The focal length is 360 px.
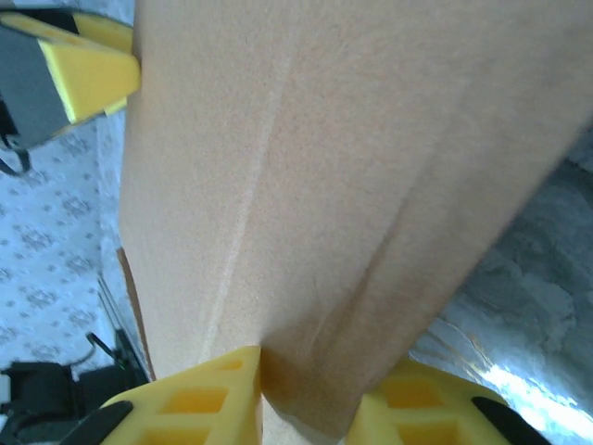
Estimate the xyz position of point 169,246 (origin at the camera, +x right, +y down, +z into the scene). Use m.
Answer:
(-0.060, 0.011, 0.169)

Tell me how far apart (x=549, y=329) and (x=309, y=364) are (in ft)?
0.201

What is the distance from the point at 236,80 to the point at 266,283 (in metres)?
0.059

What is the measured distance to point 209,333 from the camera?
0.135 m

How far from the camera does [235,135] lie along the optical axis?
108mm

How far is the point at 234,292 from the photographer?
0.115m

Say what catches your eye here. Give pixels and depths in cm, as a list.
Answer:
- paper box [324,185]: 7.7 cm

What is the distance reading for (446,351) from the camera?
0.114 meters

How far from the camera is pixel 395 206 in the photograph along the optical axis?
64mm

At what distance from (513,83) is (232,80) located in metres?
0.079

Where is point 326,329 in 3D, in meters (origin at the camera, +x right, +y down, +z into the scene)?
(0.006, 0.023, 0.079)

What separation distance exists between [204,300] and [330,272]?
77 millimetres

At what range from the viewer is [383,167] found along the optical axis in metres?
0.065

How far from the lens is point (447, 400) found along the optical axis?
63 mm

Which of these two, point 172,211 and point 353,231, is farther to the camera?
point 172,211

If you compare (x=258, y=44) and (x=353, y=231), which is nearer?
(x=353, y=231)

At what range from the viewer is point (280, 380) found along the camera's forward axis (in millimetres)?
91

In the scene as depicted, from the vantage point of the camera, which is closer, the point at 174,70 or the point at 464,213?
the point at 464,213
